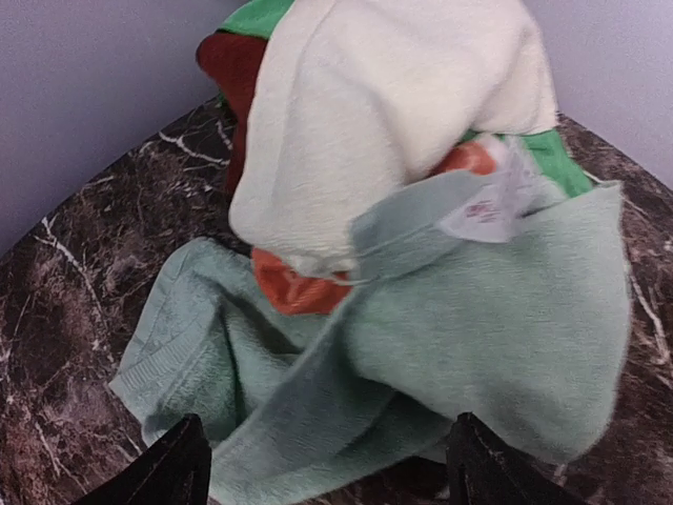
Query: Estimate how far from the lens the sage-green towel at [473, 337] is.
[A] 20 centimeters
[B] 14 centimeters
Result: B
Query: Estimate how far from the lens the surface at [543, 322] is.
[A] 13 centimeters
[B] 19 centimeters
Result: A
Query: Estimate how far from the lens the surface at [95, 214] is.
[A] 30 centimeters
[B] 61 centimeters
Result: A
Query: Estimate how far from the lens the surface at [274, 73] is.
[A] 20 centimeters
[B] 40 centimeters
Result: A
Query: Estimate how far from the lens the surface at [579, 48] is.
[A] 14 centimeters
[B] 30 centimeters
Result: B
